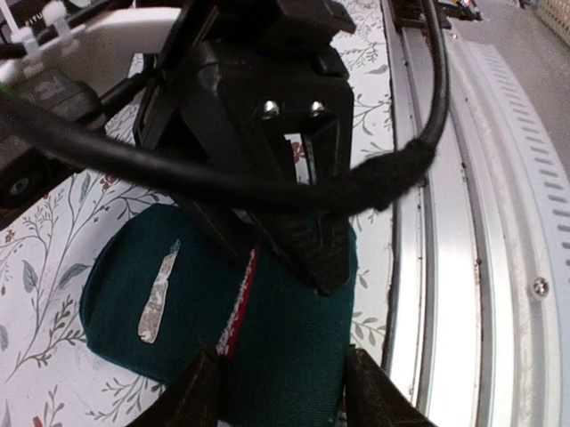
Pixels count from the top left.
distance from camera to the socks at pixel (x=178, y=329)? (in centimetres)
12.0

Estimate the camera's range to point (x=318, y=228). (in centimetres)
9.7

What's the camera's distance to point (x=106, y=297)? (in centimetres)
12.9

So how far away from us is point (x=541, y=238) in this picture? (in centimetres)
12.3

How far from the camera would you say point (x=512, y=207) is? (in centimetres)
13.7

